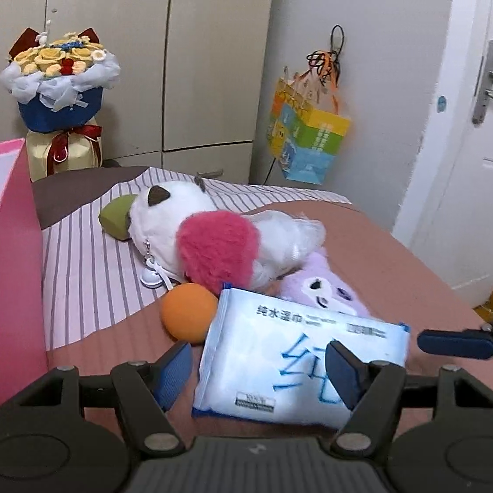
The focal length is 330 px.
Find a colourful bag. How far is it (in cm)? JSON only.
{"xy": [305, 136], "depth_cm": 70.6}
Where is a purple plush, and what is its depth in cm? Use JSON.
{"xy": [323, 294], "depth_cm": 22.7}
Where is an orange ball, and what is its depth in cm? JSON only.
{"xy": [187, 310], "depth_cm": 20.3}
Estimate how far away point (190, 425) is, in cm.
17.4
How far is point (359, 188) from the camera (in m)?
0.75
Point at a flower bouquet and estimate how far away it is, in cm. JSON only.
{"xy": [60, 97], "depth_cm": 47.7}
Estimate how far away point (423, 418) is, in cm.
18.9
